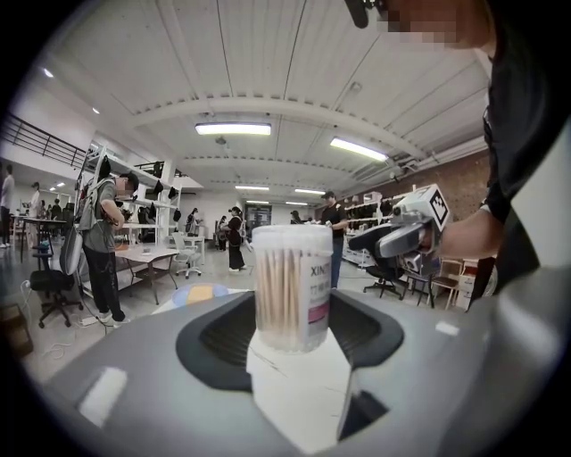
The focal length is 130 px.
### Which one is closer up, the spot at (x=216, y=253) or the spot at (x=363, y=128)?
Looks like the spot at (x=363, y=128).

### distance from camera to the spot at (x=172, y=246), in metres?
The camera is 2.63m from the spot at (x=172, y=246).

### What depth does the camera see the spot at (x=331, y=156) at, in metres?
It's 3.02m away.

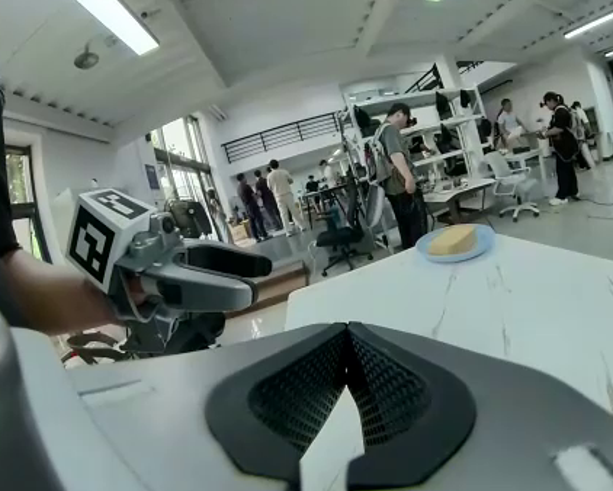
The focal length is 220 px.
### Which one is closer up, the spot at (x=381, y=302) or the spot at (x=453, y=55)?
Looks like the spot at (x=381, y=302).

### distance from camera to the spot at (x=195, y=336), in metres?
The camera is 1.34m from the spot at (x=195, y=336).

### What depth does the camera see the spot at (x=201, y=334) at, in metres?
It's 1.34m away.

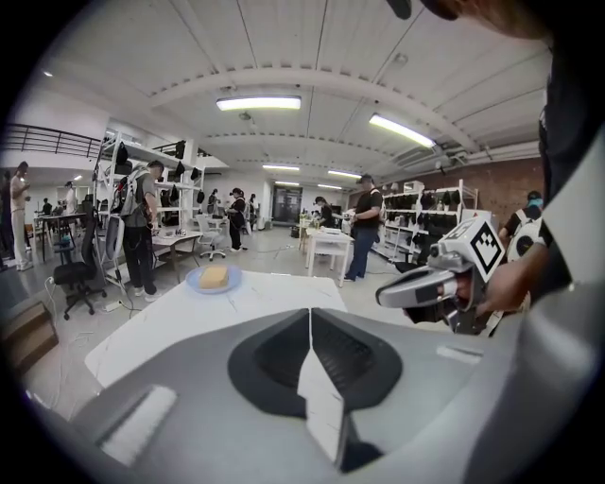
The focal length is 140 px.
### Which one is closer up, the spot at (x=386, y=317) or the spot at (x=377, y=143)?
Looks like the spot at (x=386, y=317).

### distance from camera to the spot at (x=262, y=252), in metres?
The camera is 3.42m from the spot at (x=262, y=252).

### What depth does the camera see the spot at (x=280, y=247) at, in metres?
It's 4.03m away.

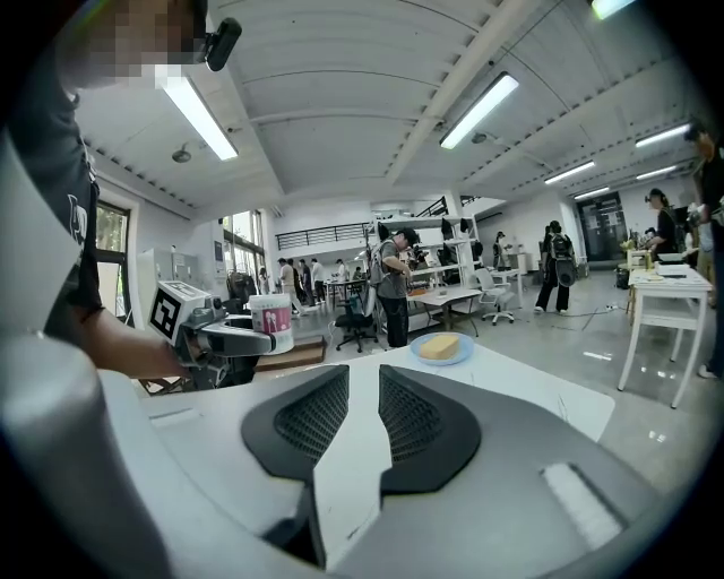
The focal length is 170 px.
### Which one is closer up, the spot at (x=343, y=193) or the spot at (x=355, y=425)?
Looks like the spot at (x=355, y=425).

### distance from camera to the spot at (x=207, y=335), in metres?
The camera is 0.16m from the spot at (x=207, y=335).

### What depth does the camera see the spot at (x=345, y=175) at, in metres?
It's 2.74m away.

